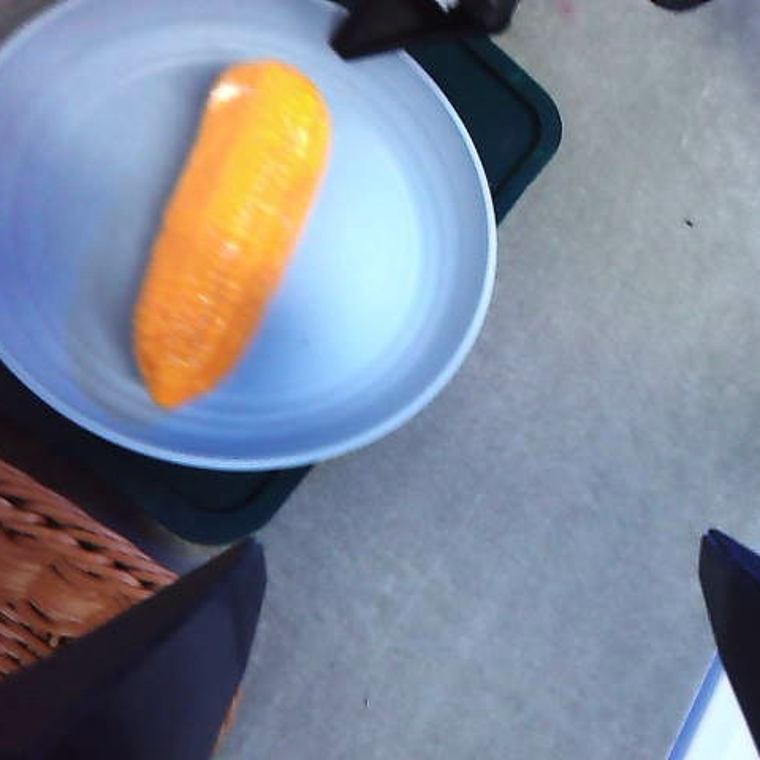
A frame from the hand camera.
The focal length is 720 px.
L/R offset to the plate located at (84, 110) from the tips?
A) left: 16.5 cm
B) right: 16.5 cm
A

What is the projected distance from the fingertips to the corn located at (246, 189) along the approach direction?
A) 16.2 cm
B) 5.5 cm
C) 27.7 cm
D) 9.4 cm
A

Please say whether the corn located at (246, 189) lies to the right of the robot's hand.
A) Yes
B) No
B

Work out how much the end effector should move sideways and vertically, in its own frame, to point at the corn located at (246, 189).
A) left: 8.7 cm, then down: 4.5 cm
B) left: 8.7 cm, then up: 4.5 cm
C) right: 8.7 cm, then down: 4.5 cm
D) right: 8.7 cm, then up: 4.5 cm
B

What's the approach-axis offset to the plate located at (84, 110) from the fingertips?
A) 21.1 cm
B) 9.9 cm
A

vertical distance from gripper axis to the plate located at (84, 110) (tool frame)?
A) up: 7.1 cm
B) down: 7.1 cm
A

